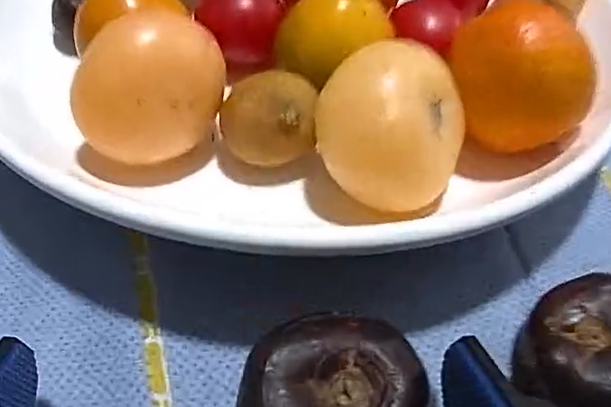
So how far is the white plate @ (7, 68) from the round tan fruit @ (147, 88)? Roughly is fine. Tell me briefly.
About 7 centimetres, straight-line.
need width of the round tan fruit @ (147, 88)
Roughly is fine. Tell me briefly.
Just about 4 centimetres.
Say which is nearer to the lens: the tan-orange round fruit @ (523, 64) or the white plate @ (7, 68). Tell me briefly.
Looks like the tan-orange round fruit.
